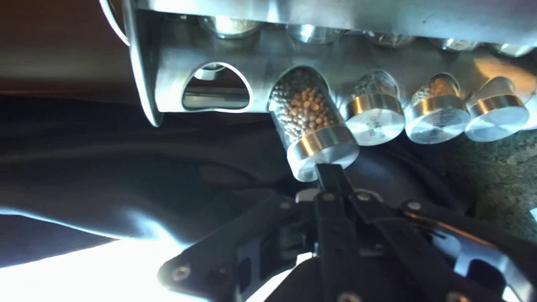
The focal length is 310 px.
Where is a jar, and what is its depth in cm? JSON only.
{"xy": [317, 139], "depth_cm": 16.8}
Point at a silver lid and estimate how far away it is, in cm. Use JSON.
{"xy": [498, 112], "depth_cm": 22.0}
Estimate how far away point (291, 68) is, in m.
0.195
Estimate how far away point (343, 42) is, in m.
0.202
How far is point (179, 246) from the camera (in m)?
0.335
